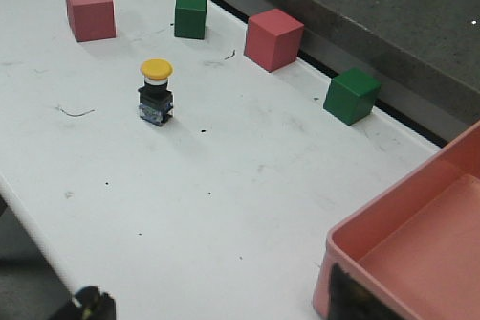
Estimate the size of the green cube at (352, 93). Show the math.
Real span: about 6.9 cm
Endpoints: (339, 119), (363, 72)
Span in the image = sqrt((363 - 339)^2 + (119 - 72)^2) = 53 px
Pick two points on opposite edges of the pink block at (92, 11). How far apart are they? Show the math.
Real span: about 6.5 cm
Endpoints: (68, 15), (112, 9)
Span in the image = sqrt((112 - 68)^2 + (15 - 9)^2) = 44 px
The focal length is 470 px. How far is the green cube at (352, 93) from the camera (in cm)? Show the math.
Distance = focal length * real span / span in the image = 470 * 6.9 / 53 = 61.2 cm
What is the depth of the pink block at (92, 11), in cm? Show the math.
Distance = focal length * real span / span in the image = 470 * 6.5 / 44 = 69.4 cm
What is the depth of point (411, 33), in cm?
63.1
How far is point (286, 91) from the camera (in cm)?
68.1
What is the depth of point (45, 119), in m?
0.594
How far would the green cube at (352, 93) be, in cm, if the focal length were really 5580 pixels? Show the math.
Distance = focal length * real span / span in the image = 5580 * 6.9 / 53 = 726.5 cm
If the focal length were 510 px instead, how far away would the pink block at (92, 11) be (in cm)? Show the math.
Distance = focal length * real span / span in the image = 510 * 6.5 / 44 = 75.3 cm
